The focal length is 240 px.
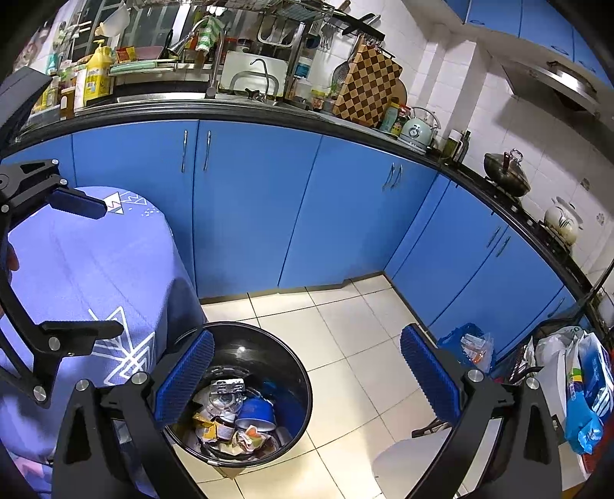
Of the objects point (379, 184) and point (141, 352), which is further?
point (379, 184)

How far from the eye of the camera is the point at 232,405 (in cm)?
39.6

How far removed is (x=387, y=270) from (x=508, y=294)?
78.1 centimetres

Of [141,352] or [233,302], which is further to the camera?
[233,302]

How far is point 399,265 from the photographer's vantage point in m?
1.33

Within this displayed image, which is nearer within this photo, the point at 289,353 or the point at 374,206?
the point at 289,353

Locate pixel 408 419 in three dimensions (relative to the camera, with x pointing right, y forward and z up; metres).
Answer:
(0.427, 0.761, -0.670)

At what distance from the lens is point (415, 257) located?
1219 mm

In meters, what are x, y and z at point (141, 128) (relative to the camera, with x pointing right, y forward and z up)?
(-0.410, 0.407, 0.326)

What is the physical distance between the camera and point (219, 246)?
0.78 meters

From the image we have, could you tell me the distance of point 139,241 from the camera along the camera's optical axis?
12.55 inches

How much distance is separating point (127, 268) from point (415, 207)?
4.005 ft

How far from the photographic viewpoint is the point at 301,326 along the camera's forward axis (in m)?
1.01

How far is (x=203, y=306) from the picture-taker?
3.099 ft

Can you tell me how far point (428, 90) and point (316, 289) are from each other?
1512mm

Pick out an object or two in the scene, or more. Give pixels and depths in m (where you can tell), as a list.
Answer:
- trash [234,415]: 0.388 m
- cloth [96,261]
- bin [269,338]: 0.347 m

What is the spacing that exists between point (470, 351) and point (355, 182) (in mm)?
835

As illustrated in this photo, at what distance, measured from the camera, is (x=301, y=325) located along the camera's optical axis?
3.343 feet
